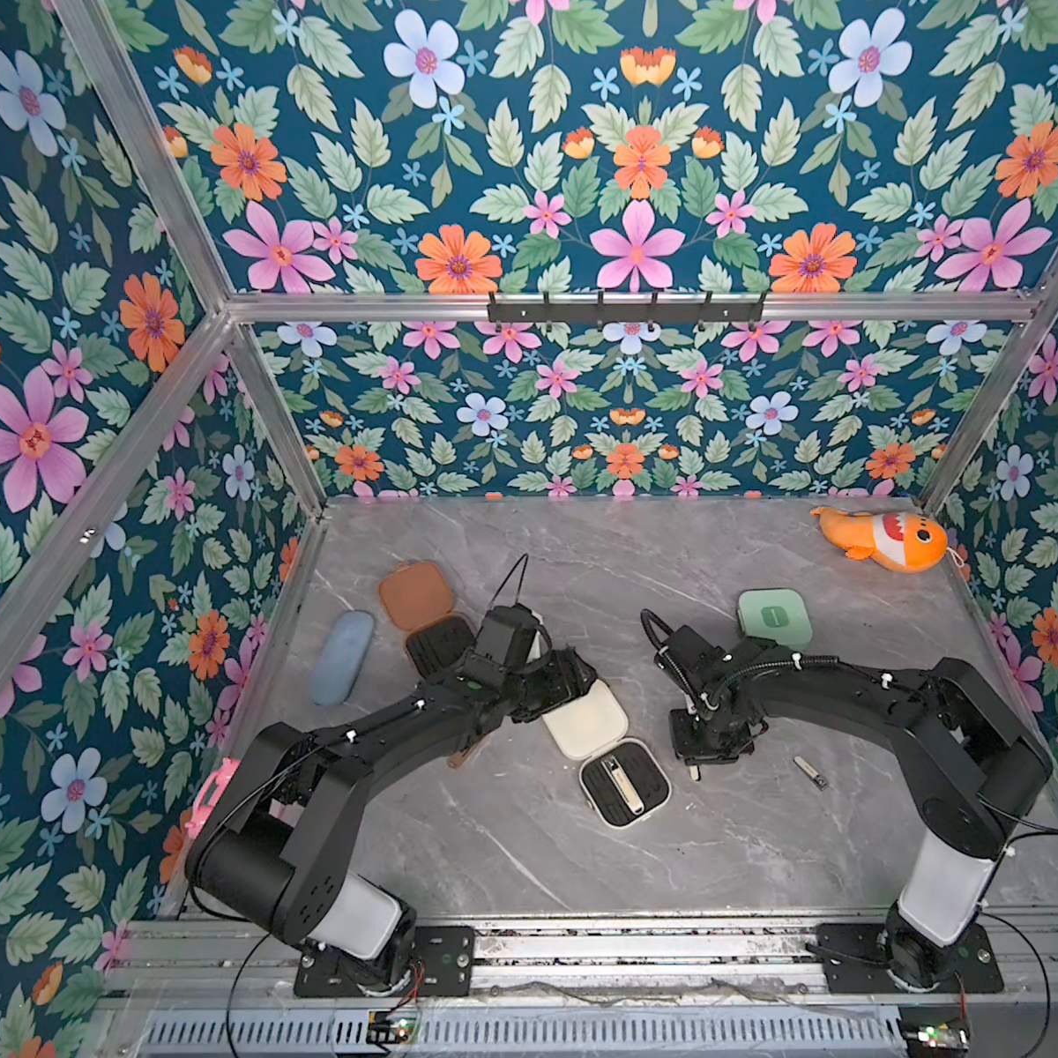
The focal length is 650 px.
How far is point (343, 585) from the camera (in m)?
1.107
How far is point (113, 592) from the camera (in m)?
0.767
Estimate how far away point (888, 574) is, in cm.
110.4
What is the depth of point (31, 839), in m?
0.657
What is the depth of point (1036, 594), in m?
0.995
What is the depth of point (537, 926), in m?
0.787
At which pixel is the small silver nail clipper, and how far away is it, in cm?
(815, 777), 88.7 cm
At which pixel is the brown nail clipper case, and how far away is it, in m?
(417, 593), 1.071 m
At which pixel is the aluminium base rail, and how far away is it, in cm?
(744, 965), 76.1 cm
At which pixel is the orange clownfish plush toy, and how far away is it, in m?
(897, 540), 1.060 m
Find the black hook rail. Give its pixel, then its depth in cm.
(707, 311), 93.6 cm
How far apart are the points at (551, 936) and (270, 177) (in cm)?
101.2
